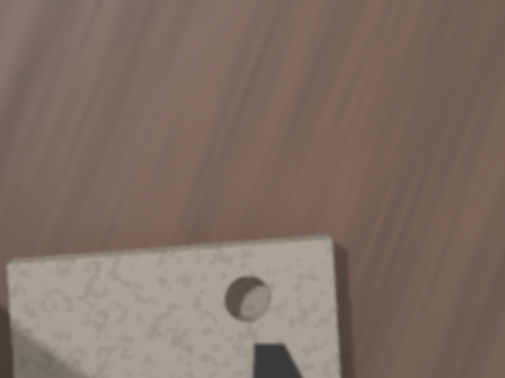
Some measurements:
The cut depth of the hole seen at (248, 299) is 8 mm.
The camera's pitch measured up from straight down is 7 deg.
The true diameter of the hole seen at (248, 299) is 13 mm.
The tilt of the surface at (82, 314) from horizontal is 0 deg.
